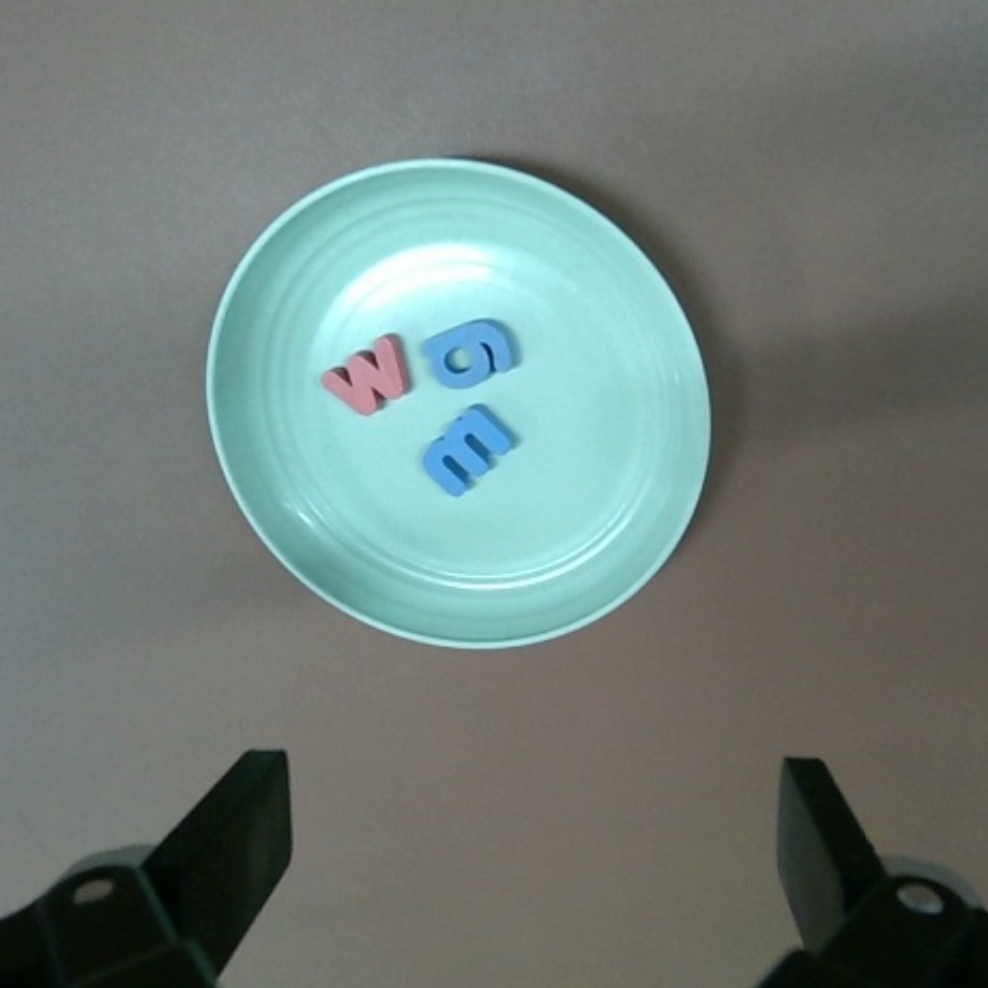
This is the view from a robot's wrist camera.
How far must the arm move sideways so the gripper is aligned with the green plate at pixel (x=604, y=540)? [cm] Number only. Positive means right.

+1.7

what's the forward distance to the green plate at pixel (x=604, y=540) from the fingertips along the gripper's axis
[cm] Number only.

19.2

